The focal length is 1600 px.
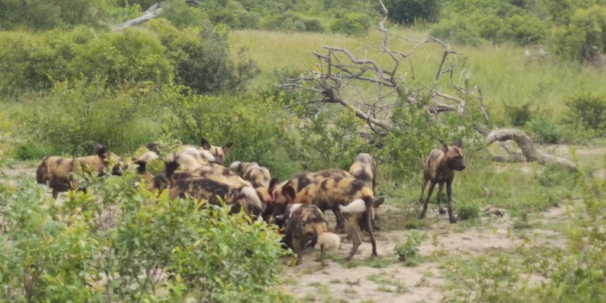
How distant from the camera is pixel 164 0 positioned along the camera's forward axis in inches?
1938

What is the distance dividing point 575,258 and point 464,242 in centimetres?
476

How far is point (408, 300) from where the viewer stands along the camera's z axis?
1118 cm

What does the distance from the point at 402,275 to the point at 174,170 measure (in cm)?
291

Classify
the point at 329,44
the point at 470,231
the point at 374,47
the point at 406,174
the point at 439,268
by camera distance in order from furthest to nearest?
the point at 329,44 > the point at 374,47 > the point at 406,174 > the point at 470,231 > the point at 439,268

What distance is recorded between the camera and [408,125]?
18.6 metres

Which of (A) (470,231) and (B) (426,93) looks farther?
(B) (426,93)

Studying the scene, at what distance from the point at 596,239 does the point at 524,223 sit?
561 cm

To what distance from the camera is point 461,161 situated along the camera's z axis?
15.8 m

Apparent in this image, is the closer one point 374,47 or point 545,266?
point 545,266

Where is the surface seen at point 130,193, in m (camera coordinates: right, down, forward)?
(-0.96, 0.23, 8.87)

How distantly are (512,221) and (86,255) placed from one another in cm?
855

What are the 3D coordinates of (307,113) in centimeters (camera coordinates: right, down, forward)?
(6, -50, 2091)

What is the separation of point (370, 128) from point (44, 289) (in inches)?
478

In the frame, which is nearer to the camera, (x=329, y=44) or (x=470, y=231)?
(x=470, y=231)

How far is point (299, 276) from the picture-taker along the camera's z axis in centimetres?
1234

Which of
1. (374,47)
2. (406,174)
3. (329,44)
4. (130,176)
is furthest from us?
(329,44)

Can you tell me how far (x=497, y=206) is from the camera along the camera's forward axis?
1680cm

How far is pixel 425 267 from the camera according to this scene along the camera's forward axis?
498 inches

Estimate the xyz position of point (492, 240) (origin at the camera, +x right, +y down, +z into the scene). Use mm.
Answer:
(1700, 801, 14398)

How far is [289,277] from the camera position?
12.2 m

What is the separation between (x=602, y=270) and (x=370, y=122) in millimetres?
10156

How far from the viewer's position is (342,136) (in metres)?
18.5
